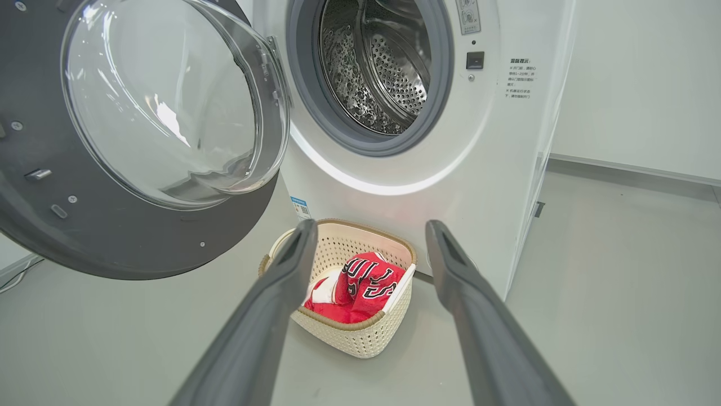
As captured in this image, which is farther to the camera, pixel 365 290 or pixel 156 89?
pixel 365 290

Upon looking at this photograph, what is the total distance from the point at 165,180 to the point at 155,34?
15.2cm

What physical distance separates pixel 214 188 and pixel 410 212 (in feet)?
1.062

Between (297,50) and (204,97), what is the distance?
21.9 cm

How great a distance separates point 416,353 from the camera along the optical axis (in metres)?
0.481

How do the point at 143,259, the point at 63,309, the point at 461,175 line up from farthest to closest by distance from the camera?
the point at 63,309, the point at 461,175, the point at 143,259

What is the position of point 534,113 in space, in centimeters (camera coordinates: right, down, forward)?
(20.7, -13.3, 31.6)

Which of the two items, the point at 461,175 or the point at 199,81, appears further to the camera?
the point at 461,175

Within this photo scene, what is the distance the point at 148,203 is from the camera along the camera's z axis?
30.3 cm

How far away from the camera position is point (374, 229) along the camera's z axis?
554 mm

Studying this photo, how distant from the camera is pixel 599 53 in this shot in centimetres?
60.3

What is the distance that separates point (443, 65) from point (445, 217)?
0.756ft

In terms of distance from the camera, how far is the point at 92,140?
25.0cm

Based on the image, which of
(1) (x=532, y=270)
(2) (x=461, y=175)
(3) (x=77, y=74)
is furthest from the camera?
(1) (x=532, y=270)

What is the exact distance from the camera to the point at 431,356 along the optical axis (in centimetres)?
47.1

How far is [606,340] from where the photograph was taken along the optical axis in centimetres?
42.4

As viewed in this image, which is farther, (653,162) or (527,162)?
(653,162)

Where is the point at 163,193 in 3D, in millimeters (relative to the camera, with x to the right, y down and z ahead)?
(-225, -38, 313)

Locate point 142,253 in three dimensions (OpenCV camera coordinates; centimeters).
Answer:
(-23.7, 2.9, 29.6)

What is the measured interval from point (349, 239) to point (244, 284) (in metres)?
0.304

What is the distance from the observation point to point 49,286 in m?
0.833

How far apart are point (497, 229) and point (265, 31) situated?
1.693ft

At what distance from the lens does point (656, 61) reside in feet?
1.795
